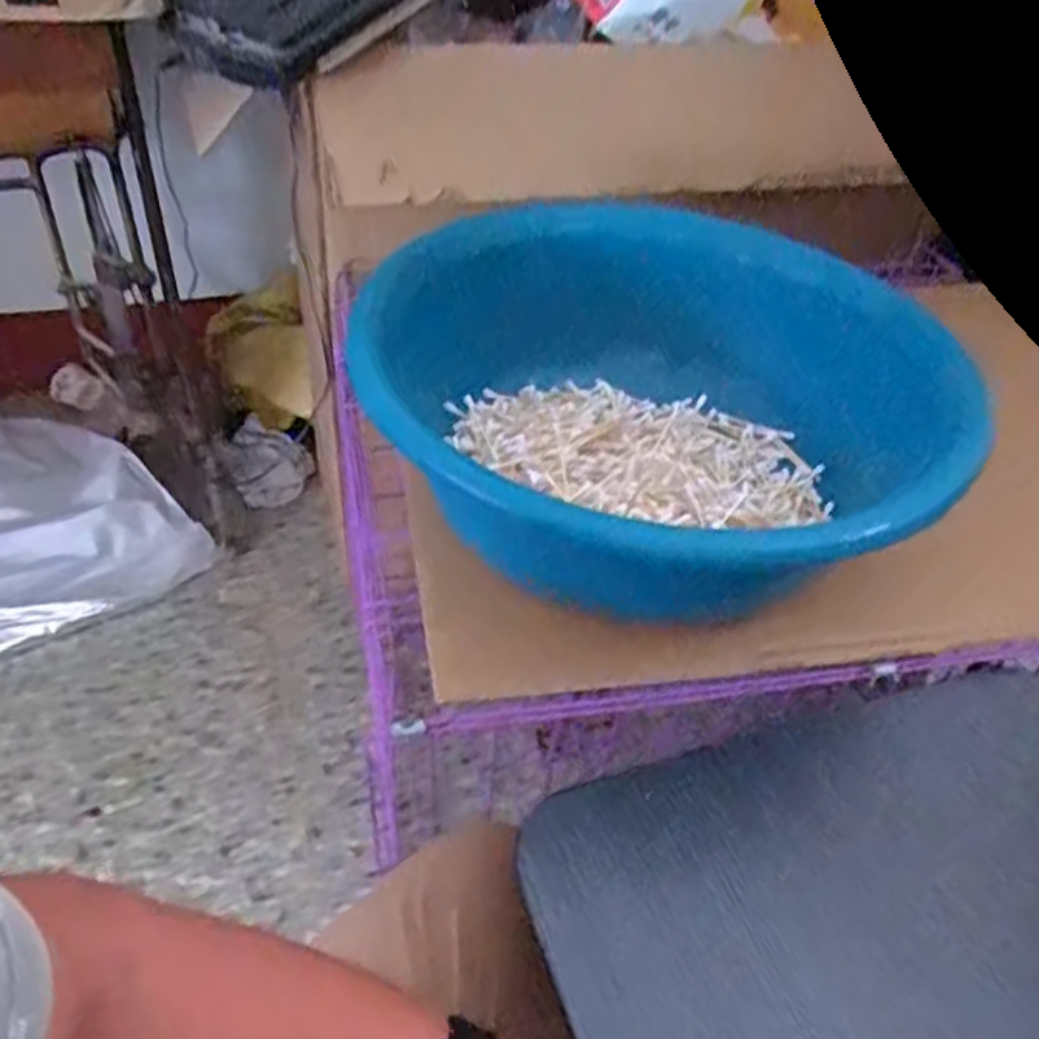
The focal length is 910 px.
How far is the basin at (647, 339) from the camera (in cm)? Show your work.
Edges: (348, 318), (985, 468)
Actual size ~ 44.1 cm
Size in pixels = sqrt((985 - 348)**2 + (468 - 318)**2) = 654 px
Distance = focal length * actual size / size in pixels = 910 * 44.1 / 654 = 61.4 cm
